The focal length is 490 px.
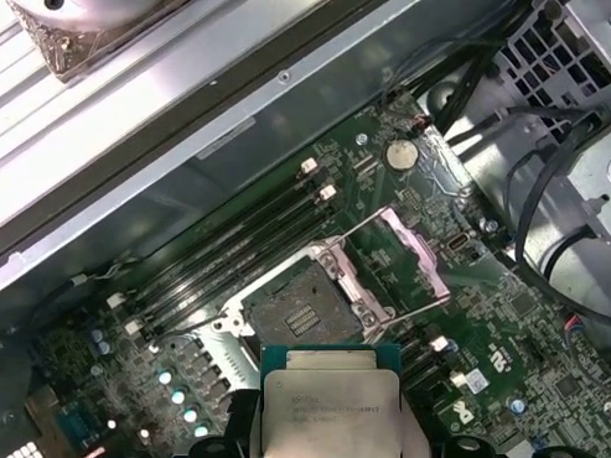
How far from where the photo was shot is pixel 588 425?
1.018 ft

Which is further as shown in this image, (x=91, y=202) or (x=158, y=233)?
(x=158, y=233)

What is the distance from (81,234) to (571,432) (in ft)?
1.016

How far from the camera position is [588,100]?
27.3 centimetres

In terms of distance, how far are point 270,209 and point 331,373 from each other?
0.573 feet

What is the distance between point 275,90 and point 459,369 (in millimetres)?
224

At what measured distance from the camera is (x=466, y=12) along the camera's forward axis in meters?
0.274

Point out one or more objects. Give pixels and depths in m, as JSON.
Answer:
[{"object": "cpu cover", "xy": [423, 253], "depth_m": 0.317}]

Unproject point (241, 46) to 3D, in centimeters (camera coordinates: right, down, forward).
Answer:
(-4.6, -13.1, 35.0)

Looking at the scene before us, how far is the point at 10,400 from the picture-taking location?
10.08 inches

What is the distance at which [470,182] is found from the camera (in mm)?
319

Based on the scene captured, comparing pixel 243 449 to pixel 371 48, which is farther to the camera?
pixel 371 48

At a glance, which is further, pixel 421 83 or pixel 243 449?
pixel 421 83

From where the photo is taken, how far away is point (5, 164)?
0.348m

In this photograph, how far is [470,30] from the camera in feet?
1.027

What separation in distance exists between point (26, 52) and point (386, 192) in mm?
279

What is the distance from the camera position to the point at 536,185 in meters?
0.260

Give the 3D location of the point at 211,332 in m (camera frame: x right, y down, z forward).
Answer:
(-0.061, 0.066, 0.317)
